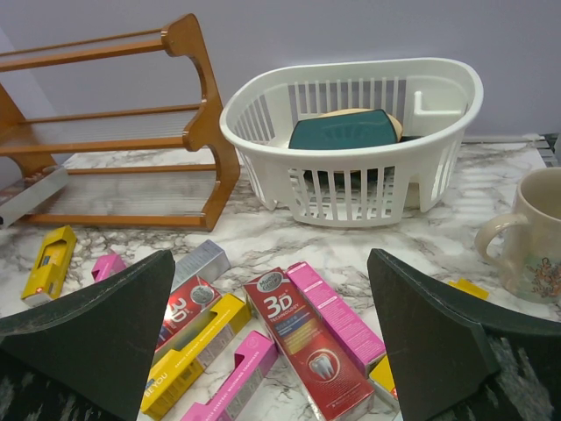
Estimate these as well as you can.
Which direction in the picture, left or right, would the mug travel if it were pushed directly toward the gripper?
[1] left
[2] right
1
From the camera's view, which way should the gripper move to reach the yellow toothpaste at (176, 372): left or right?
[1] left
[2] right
1
